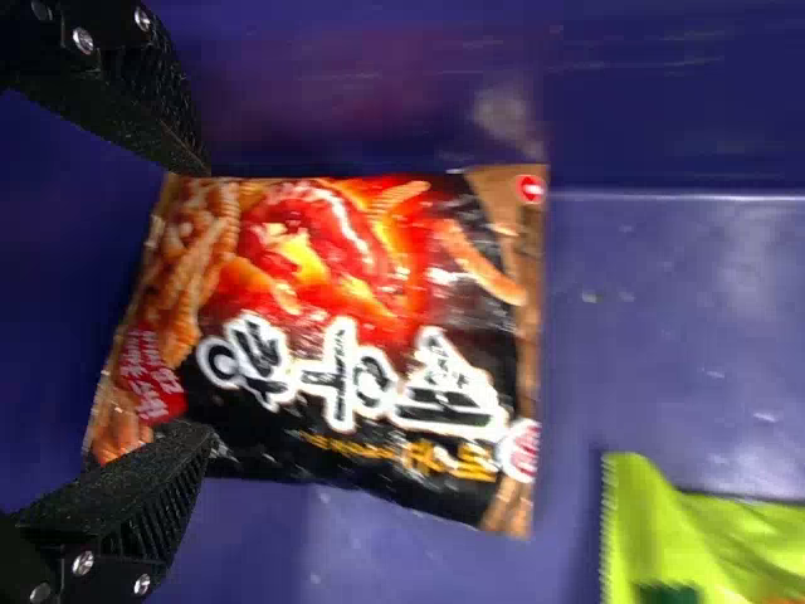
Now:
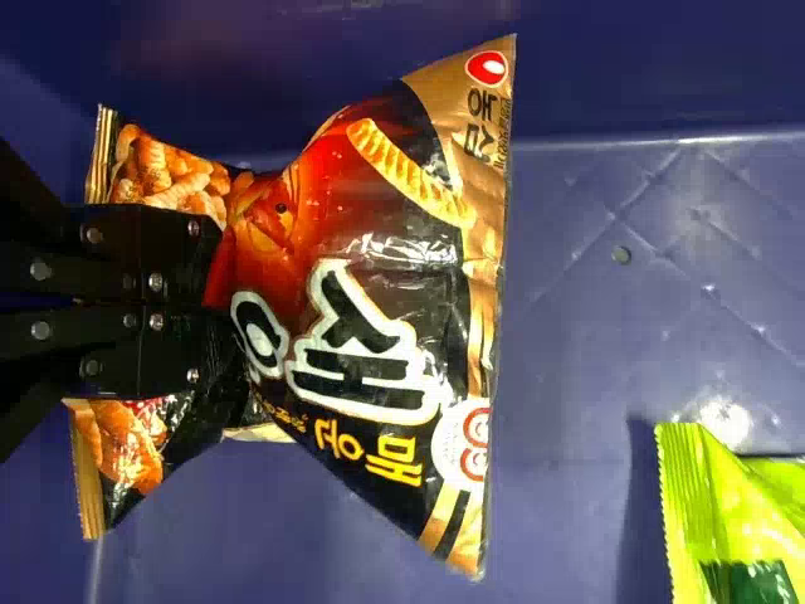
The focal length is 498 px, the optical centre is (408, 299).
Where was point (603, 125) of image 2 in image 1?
[589, 176]
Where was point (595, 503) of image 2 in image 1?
[549, 524]
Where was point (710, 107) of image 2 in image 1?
[686, 167]
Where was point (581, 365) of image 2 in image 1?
[550, 394]
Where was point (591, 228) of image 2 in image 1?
[572, 269]
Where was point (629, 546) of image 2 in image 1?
[577, 568]
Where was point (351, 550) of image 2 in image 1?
[324, 541]
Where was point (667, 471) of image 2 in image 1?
[615, 499]
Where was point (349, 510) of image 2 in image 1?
[326, 504]
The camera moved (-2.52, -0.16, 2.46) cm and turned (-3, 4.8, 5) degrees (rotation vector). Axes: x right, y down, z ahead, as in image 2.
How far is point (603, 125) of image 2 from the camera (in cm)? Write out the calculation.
In image 1: (589, 176)
Lens distortion: small
Without the rotation = (589, 176) rotated by (3, -4.8, -5) degrees = (533, 138)
Disparity in x = 533 - 603 = -70 px
Pixels from centre = 533 - 408 = 125 px
Depth = (focal length * move right - pixels from centre * move ahead) / disparity = (498 * (-2.52) - 125 * 2.46) / (-70) = (-1254.96 - 307.5) / (-70) = -1562.46 / (-70) = 22.3 cm
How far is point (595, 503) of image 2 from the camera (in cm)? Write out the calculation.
In image 1: (549, 524)
Lens distortion: small
Without the rotation = (549, 524) rotated by (3, -4.8, -5) degrees = (519, 478)
Disparity in x = 519 - 595 = -76 px
Pixels from centre = 519 - 408 = 111 px
Depth = (focal length * move right - pixels from centre * move ahead) / disparity = (498 * (-2.52) - 111 * 2.46) / (-76) = (-1254.96 - 273.06) / (-76) = -1528.02 / (-76) = 20.1 cm
